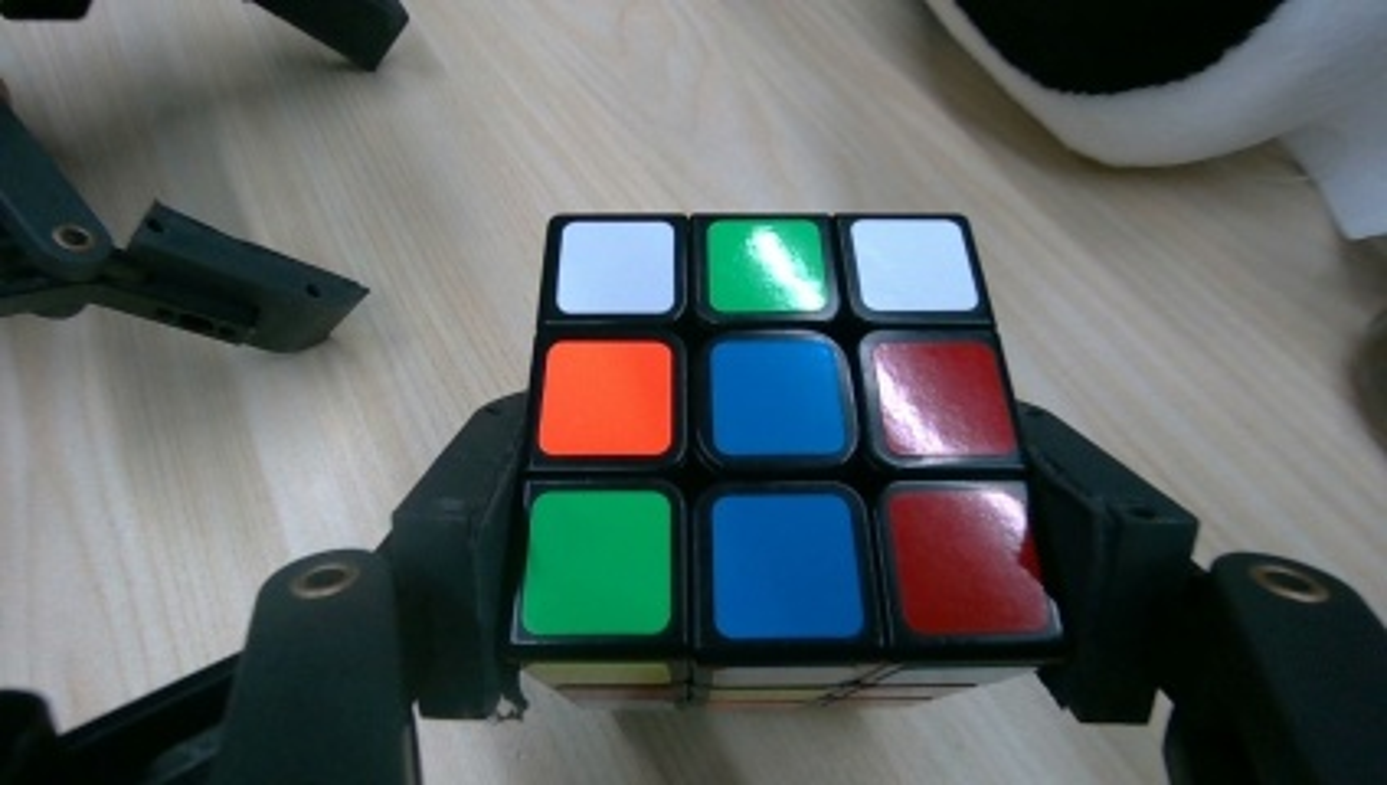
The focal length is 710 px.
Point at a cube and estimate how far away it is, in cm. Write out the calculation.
Pixel: (770, 443)
Edge pixels: (528, 461), (1025, 461)
Span in pixels = 1025 - 528 = 497 px
Actual span ≈ 5.1 cm
Distance from the camera = focal length * actual span / span in pixels = 710 * 5.1 / 497 = 7.3 cm
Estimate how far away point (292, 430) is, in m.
0.153
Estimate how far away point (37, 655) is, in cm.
13.0
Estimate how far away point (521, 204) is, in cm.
18.5
